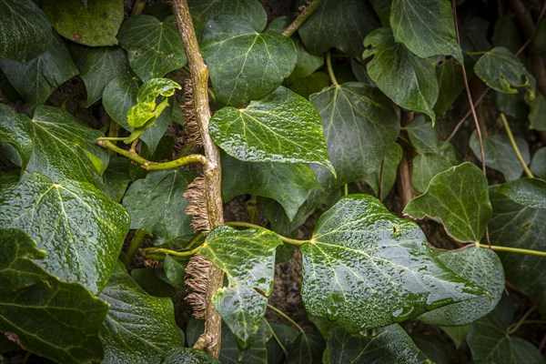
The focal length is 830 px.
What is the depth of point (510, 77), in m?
0.575
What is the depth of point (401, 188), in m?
0.587
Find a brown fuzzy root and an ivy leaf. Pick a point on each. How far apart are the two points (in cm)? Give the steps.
Brown fuzzy root: pixel (197, 284), depth: about 43.0 cm
Ivy leaf: pixel (373, 267), depth: about 42.0 cm
Gap in the image plane: about 9.0 cm
Depth gap = 43.0 - 42.0 = 1.0 cm
Straight-line distance = sqrt(gap in the image plane^2 + depth gap^2) = sqrt(9.0^2 + 1.0^2) = 9.1 cm
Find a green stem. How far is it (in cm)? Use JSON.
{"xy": [258, 227], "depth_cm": 46.1}
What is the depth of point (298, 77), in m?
0.528
